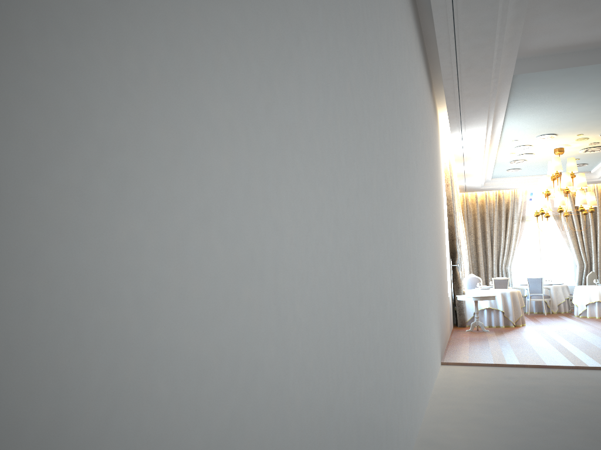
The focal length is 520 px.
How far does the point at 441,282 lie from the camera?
8517mm

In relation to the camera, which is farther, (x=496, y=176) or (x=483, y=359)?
(x=496, y=176)

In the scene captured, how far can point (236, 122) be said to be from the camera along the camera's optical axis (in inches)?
45.1

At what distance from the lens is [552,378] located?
6234 mm

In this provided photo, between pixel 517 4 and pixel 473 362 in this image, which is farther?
pixel 473 362

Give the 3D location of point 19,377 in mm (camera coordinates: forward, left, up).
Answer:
(567, 306, -167)

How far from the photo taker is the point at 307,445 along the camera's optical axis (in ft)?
4.92

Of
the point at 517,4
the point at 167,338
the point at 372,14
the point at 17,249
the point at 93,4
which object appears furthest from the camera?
the point at 517,4

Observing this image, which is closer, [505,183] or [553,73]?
[553,73]

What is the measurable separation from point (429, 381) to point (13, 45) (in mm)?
5409

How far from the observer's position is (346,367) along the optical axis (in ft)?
6.55

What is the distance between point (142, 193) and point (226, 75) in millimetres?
418

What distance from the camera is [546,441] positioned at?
12.9ft

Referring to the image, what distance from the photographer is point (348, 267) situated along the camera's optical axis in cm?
211

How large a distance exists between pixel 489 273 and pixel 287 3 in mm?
17504

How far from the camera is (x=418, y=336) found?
4.57 m

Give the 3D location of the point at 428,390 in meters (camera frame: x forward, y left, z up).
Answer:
(5.28, -1.30, -1.68)

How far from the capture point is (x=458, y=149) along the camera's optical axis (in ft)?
38.8

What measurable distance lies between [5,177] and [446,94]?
27.3 feet

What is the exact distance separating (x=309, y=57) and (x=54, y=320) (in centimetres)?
133

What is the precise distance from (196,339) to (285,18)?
1.00 metres

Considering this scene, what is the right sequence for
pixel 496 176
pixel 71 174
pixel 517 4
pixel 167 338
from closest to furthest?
pixel 71 174 → pixel 167 338 → pixel 517 4 → pixel 496 176

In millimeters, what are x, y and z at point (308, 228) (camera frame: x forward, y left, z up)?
(1615, -25, -12)
